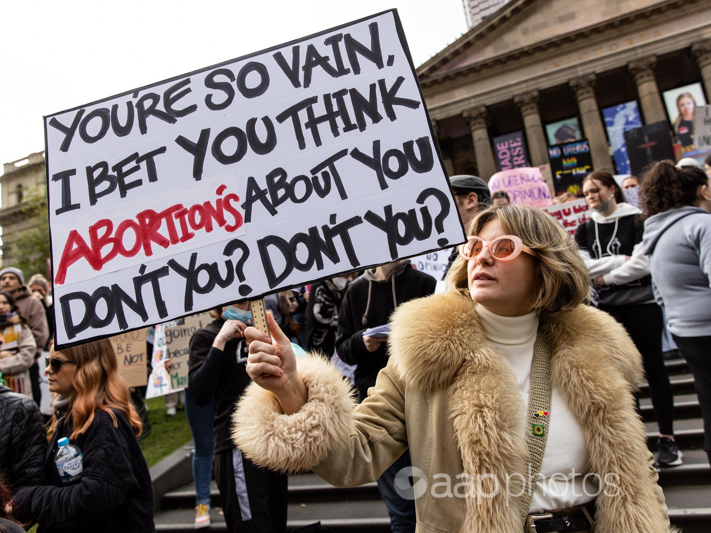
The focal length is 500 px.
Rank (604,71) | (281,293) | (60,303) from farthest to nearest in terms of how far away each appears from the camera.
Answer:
(604,71)
(281,293)
(60,303)

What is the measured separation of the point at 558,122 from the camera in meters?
27.8

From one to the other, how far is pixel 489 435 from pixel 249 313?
2387mm

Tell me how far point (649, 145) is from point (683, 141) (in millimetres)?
6758

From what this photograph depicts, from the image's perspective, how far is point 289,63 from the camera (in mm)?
1712

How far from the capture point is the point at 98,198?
1663mm

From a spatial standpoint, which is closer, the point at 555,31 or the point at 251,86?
the point at 251,86

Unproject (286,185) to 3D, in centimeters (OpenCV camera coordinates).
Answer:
(-22, -26, 161)

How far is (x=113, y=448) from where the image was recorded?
2.31 metres

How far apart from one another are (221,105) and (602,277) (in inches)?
121

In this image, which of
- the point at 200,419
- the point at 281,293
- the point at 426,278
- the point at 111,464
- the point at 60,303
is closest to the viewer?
the point at 60,303

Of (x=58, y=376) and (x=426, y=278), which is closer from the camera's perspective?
(x=58, y=376)

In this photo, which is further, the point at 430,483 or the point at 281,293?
the point at 281,293

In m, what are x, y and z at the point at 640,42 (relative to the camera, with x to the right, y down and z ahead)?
(14.82, -11.70, 26.25)

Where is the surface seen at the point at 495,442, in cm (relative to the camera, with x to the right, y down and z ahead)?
(38, 48, 138)

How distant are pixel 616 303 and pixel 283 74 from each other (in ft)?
10.1

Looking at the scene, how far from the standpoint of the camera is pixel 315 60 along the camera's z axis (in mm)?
1712

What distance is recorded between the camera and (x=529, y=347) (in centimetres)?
168

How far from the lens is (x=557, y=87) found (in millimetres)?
28169

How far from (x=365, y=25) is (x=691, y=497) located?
3904 mm

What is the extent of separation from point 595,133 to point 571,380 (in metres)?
28.4

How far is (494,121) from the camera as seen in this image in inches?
1287

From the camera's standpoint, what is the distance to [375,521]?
3860mm
